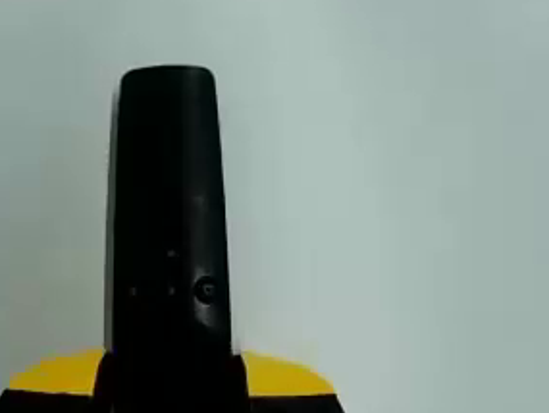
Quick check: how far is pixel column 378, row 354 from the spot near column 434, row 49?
~6.1 in
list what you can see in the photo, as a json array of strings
["long black object with a small round button-like spot", "yellow and black gripper parts", "plain pale grey background surface"]
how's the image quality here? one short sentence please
the photo is a bit soft and the dark areas show little detail.
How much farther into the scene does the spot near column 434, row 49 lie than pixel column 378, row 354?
by 2.1 in
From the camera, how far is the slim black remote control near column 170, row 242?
That's 4.9 in.
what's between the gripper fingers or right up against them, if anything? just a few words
a long black object
